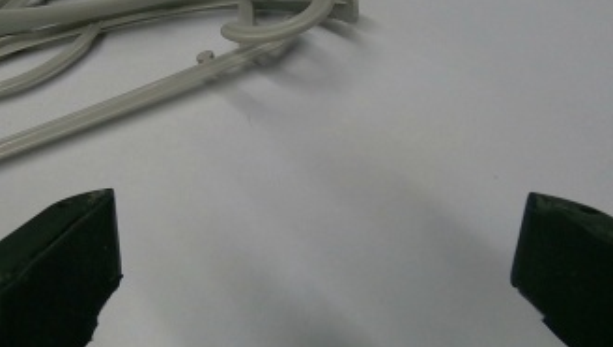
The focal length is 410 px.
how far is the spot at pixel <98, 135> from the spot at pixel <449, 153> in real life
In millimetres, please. Somewhere around 182 millimetres.
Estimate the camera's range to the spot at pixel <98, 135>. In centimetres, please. Estimated at 21.3 centimetres.
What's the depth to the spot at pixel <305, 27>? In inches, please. The depth is 7.7 inches.
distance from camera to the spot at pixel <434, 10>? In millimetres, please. Roughly 260 millimetres from the viewpoint.
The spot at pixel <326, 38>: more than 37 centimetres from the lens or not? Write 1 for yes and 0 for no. 0
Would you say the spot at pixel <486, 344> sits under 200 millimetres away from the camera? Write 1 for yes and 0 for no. 1
